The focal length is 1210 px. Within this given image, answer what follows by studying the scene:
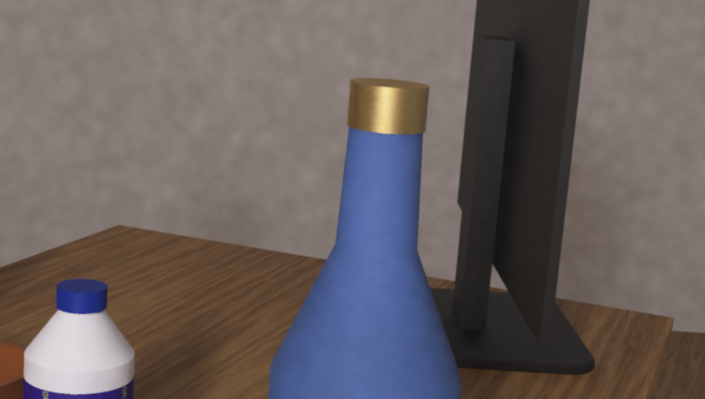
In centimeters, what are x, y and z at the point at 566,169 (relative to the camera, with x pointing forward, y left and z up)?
(86.9, -15.4, 2.2)

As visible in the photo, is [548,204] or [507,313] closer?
[548,204]

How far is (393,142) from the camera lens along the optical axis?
445 millimetres

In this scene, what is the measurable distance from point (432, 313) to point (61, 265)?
34.48 inches

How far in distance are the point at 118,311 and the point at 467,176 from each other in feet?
1.156

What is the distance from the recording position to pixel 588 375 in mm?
1058

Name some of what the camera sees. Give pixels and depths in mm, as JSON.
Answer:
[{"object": "bottle", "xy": [79, 349], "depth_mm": 707}, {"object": "monitor", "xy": [517, 189], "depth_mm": 1024}]

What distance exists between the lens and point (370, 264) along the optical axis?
452 mm

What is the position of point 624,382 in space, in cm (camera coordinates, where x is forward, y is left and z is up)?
(104.6, -23.6, -15.9)

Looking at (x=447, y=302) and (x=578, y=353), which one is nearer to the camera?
(x=578, y=353)

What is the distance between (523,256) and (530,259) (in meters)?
0.031

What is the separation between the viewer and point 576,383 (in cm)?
103.4

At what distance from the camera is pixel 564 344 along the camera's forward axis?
43.53 inches

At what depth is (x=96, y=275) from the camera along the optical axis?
124.4cm

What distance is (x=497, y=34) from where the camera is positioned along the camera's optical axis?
1.184 meters

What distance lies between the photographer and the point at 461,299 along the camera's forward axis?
112.2 cm

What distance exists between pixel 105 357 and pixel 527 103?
449mm

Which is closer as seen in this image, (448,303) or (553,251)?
(553,251)
